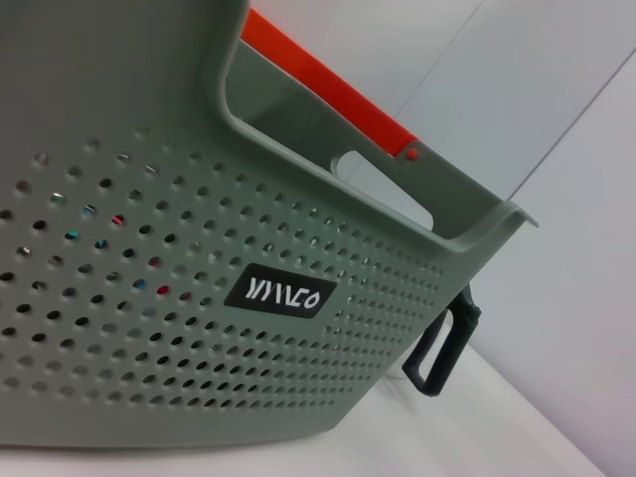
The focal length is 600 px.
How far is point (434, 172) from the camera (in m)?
0.439
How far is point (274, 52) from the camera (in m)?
0.479
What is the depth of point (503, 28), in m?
0.657
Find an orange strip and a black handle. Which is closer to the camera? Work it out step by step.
Orange strip: at (261, 35), depth ≈ 46.5 cm
Black handle: at (464, 312), depth ≈ 52.7 cm
Depths: 46.5 < 52.7
Closer to the camera: orange strip
